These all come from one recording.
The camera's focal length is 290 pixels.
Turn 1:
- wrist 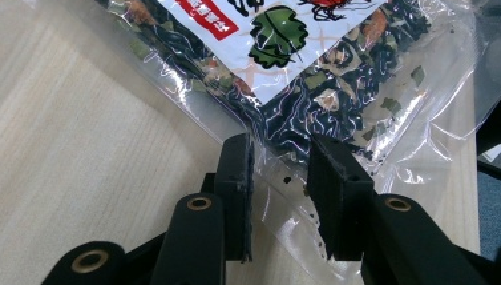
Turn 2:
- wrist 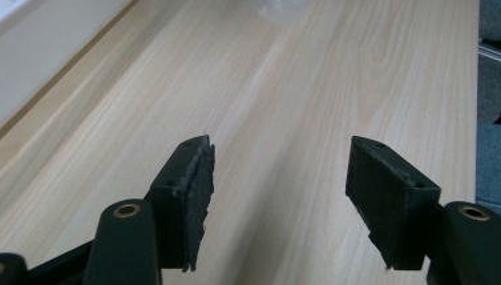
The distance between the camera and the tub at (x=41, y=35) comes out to 14.3 centimetres.
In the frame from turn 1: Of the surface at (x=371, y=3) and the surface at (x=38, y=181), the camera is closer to the surface at (x=38, y=181).
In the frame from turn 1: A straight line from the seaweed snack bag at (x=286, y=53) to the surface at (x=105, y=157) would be 8.9 centimetres long.
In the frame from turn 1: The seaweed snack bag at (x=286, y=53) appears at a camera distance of 13.0 centimetres.
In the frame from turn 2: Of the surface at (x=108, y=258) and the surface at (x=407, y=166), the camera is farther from the surface at (x=407, y=166).
